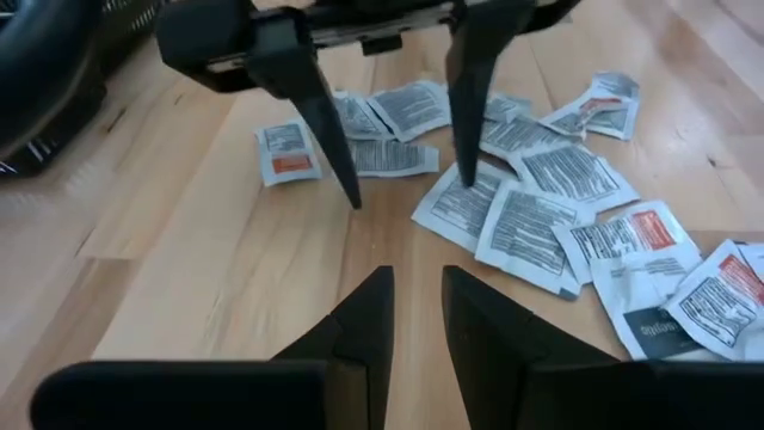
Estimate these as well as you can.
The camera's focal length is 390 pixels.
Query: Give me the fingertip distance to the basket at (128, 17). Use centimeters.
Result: Approximately 35.3 cm.
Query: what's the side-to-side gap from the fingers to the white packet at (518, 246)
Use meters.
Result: 0.052 m right.
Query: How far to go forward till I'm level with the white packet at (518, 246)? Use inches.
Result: Approximately 2.7 in.
